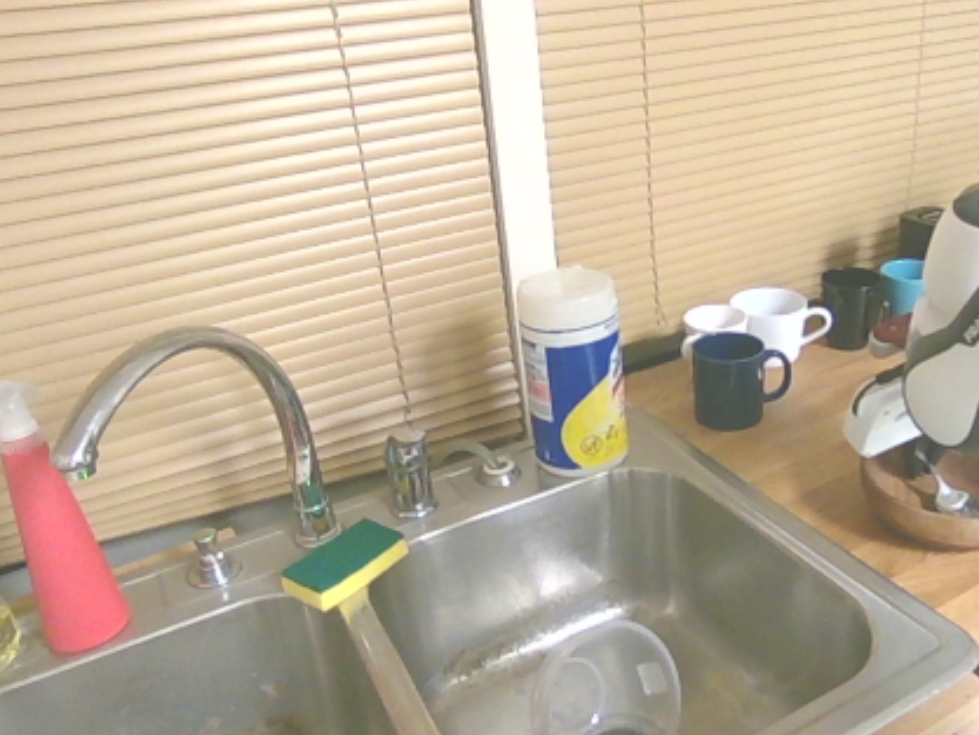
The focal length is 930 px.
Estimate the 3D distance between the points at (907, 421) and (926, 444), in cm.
7.7
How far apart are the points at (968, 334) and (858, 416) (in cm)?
22.0
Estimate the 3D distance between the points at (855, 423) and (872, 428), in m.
0.020
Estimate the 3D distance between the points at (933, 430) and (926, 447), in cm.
24.0
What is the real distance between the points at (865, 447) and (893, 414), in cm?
4.2
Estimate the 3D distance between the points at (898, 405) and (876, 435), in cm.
3.7
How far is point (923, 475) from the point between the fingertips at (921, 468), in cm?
1.5
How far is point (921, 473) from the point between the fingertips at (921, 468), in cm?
1.8
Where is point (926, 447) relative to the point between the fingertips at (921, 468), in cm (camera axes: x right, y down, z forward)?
-1.4, -2.8, -5.3
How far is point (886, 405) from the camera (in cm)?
81.0
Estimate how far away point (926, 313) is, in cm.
78.1
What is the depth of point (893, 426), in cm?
83.5
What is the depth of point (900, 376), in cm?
80.9
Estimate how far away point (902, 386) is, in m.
0.819
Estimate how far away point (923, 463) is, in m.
0.926
